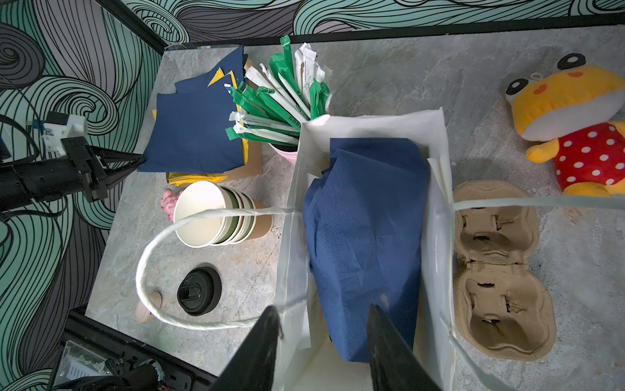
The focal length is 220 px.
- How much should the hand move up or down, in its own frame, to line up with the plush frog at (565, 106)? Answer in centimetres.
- 5.1 centimetres up
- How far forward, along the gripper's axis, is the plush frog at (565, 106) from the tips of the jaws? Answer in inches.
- 10.0 inches
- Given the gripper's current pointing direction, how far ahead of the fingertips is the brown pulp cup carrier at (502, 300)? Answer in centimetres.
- 15.4 centimetres
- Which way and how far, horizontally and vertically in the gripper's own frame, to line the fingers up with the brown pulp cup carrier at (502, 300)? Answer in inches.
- 10.4 inches right and 7.4 inches down
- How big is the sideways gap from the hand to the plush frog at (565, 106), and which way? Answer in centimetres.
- 33.8 centimetres right
